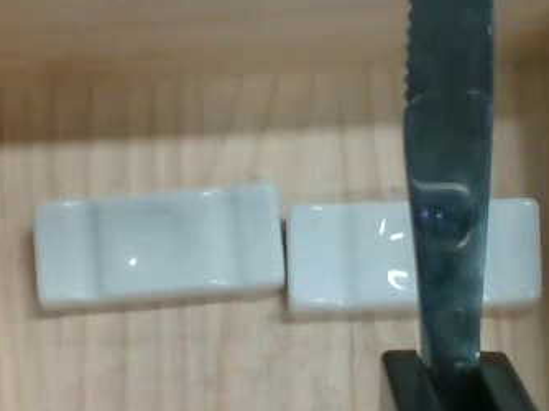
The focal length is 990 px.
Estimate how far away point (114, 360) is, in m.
0.428
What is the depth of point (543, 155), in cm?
44.4
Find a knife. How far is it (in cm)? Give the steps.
Position in the image: (447, 99)
Endpoints: (407, 102), (492, 104)
Apparent size = √((492 − 407)² + (104 − 102)²) = 85 px
True size ≈ 1.4 cm
Depth = focal length × true size / apparent size = 990 × 1.4 / 85 = 16.3 cm
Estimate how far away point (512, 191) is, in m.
0.441
